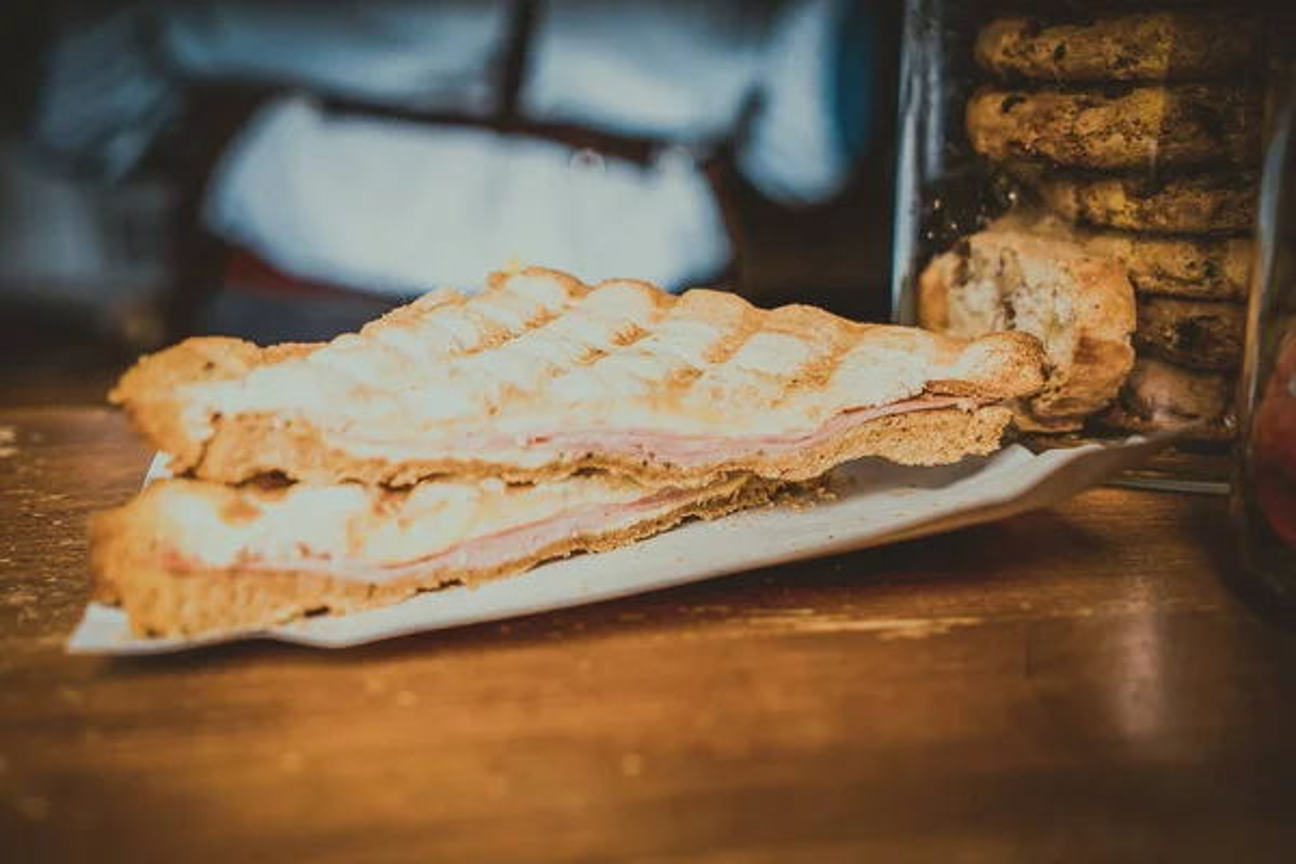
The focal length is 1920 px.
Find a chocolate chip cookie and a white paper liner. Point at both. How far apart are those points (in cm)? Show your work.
Chocolate chip cookie: pixel (1117, 126), depth ≈ 41.0 cm
White paper liner: pixel (698, 549), depth ≈ 37.6 cm
Gap in the image plane ≈ 12.6 cm
Depth gap = 41.0 - 37.6 = 3.4 cm
Total distance = √(gap in the image plane² + depth gap²) = √(12.6² + 3.4²) = 13.1 cm
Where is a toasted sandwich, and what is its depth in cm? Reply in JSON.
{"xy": [506, 439], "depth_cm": 36.6}
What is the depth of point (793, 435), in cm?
37.8
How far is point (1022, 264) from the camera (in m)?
0.431
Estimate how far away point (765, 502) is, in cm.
40.1
